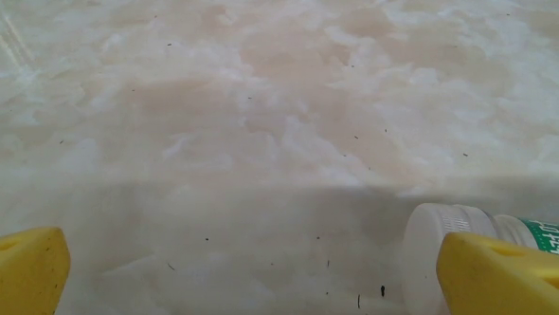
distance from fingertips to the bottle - 6.6 centimeters
